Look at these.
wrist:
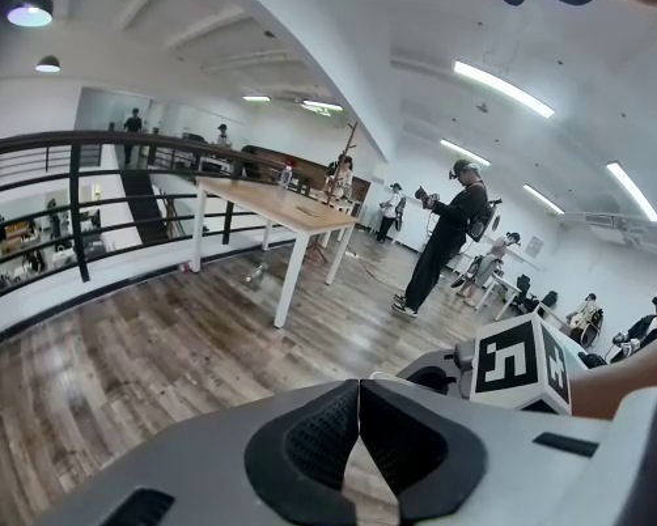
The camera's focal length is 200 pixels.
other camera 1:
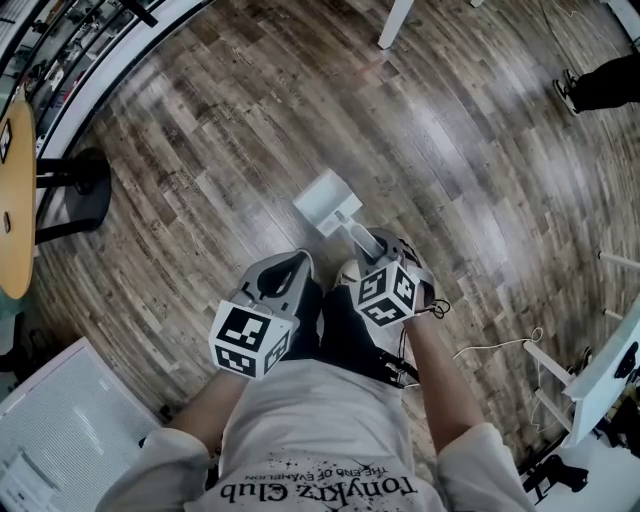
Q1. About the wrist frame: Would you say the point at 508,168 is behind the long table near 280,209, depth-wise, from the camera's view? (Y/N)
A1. Y

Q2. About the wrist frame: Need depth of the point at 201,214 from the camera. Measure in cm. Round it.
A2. 138

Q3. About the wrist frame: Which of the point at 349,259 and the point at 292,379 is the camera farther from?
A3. point at 349,259

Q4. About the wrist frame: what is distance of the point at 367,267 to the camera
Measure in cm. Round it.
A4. 301

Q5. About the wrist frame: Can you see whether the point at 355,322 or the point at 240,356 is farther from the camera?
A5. point at 355,322

